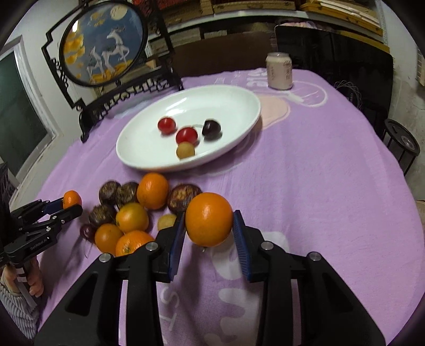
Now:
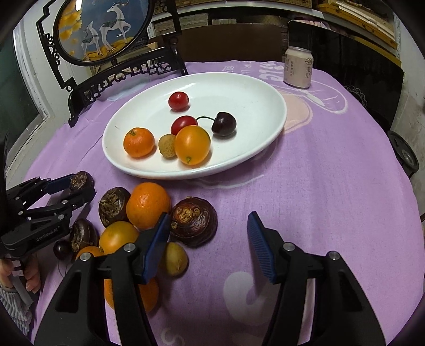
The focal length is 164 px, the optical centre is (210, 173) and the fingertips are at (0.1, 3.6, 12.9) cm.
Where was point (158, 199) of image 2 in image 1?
[158, 183]
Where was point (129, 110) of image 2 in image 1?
[135, 125]
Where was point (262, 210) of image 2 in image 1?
[240, 188]
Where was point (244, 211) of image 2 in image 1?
[226, 191]
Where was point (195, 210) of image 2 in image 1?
[187, 190]
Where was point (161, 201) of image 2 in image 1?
[161, 185]
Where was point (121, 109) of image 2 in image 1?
[128, 125]
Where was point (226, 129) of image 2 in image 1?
[213, 132]
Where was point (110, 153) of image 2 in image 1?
[123, 157]
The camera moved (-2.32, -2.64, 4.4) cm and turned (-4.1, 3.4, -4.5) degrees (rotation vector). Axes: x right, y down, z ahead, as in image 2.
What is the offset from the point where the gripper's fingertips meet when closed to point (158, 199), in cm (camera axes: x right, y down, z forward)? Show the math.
In image 1: (158, 183)
Lens distortion: small
Corrected for the turn = (158, 183) rotated by (4.1, -3.4, 4.5) degrees = (147, 167)
Disparity in y = 167 - 199 = -32 px
Pixels from centre = 167 - 173 = -6 px
Depth = (focal length × move down - pixels from centre × move ahead) / disparity = (164 × (-2.64) - (-6) × 4.4) / (-32) = (-432.96 - (-26.4)) / (-32) = -406.56 / (-32) = 12.7 cm
Right of the camera ≈ -4.3 cm
Down from the camera ≈ 2.1 cm
Offset = (right, down, depth) - fingertips = (-4.3, 2.1, 12.7) - (0.1, 3.6, 12.9) = (-4.4, -1.5, -0.2) cm
If I closed now, would that point be between the fingertips? maybe
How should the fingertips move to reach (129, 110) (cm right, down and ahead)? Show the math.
In image 1: (135, 125)
Lens distortion: too large to triangulate
Depth ≈ 24.2 cm
Right of the camera ≈ -14.0 cm
Down from the camera ≈ -10.8 cm
Offset = (right, down, depth) - fingertips = (-14.0, -10.8, 24.2) - (0.1, 3.6, 12.9) = (-14.1, -14.4, 11.3) cm
If I closed now, would that point be between the fingertips? no
